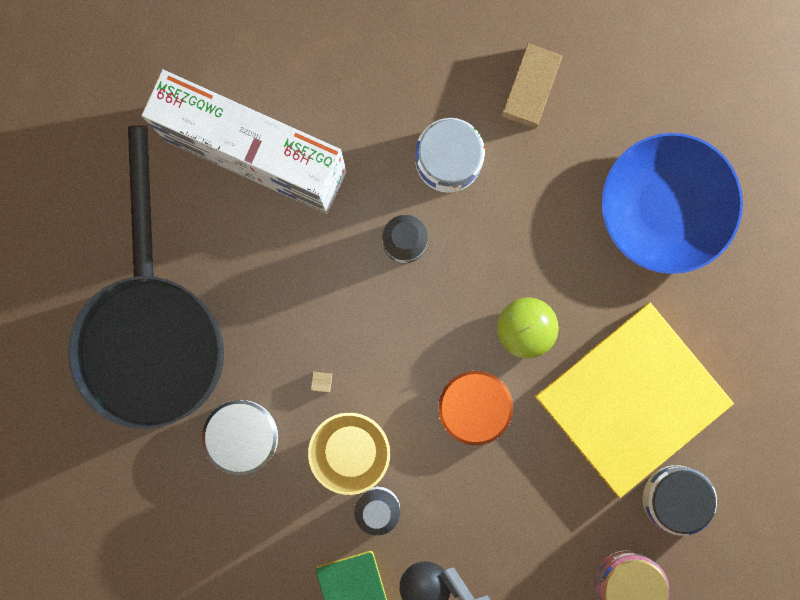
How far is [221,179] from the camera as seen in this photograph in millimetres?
2943

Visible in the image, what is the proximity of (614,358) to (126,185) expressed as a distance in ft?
1.947

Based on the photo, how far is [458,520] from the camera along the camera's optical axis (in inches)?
115.35

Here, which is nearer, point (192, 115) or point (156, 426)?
point (192, 115)

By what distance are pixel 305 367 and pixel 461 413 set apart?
18.9 centimetres

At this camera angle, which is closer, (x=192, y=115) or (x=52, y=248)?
(x=192, y=115)

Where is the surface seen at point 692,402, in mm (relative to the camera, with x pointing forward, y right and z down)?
(2901, 332, 116)

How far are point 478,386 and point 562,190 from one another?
0.814 feet

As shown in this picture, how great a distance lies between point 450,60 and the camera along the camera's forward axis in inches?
116.05

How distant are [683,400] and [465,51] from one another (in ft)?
1.549

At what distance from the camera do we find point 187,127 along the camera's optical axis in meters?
2.656

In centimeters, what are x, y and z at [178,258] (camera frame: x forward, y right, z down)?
(294.0, -25.5, -4.8)

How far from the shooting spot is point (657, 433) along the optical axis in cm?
290.0

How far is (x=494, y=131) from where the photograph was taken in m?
2.945

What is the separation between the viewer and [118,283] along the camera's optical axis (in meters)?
2.844

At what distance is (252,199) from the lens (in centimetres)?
294.2
